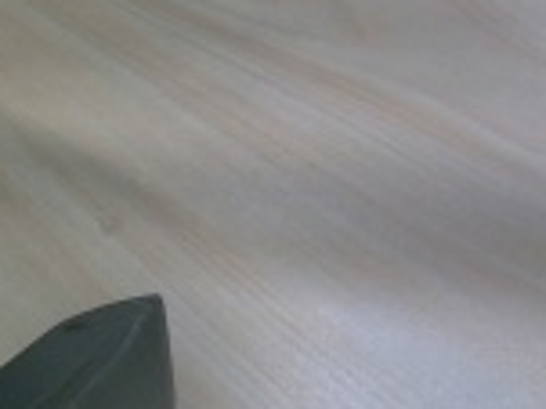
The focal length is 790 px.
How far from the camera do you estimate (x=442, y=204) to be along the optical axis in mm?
182

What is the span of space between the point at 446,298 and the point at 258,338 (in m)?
0.042

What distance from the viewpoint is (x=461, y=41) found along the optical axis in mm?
218

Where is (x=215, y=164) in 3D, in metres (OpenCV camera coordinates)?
(-0.014, -0.010, 0.217)

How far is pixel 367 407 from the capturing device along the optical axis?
0.506 feet

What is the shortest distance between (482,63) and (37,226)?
12.5 cm

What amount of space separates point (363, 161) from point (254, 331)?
0.173 feet

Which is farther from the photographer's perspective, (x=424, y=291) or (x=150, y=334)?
(x=424, y=291)

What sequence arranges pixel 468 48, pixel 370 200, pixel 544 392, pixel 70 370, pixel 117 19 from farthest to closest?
pixel 117 19 > pixel 468 48 > pixel 370 200 > pixel 544 392 > pixel 70 370

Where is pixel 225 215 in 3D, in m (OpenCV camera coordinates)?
(-0.011, 0.003, 0.202)

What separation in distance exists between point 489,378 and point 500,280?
0.94 inches

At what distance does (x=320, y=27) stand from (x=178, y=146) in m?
0.056

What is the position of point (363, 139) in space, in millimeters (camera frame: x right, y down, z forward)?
(24, -17, 205)

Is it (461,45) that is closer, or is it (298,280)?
(298,280)

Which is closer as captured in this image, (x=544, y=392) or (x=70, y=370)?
(x=70, y=370)

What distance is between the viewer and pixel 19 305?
205 millimetres

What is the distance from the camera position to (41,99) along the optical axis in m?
0.261

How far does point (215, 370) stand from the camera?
0.566 ft

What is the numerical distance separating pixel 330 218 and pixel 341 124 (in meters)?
0.032

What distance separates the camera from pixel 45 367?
8.3 centimetres

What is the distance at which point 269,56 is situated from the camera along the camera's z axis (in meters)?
0.240

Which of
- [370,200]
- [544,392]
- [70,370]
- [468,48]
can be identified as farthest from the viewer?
[468,48]

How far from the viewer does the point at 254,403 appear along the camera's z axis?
0.537 feet
